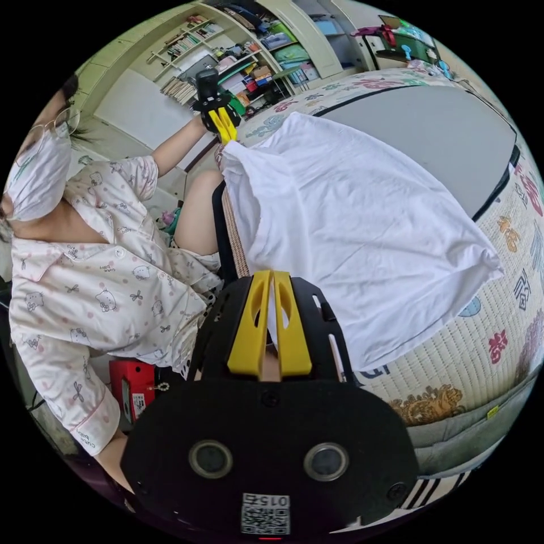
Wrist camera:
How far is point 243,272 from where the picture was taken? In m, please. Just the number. 0.444
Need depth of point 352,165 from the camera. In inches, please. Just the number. 12.4
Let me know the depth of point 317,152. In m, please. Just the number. 0.383
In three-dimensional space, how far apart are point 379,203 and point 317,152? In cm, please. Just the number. 26.5
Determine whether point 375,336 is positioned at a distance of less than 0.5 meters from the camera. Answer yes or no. yes
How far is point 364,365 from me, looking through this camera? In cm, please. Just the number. 23.6
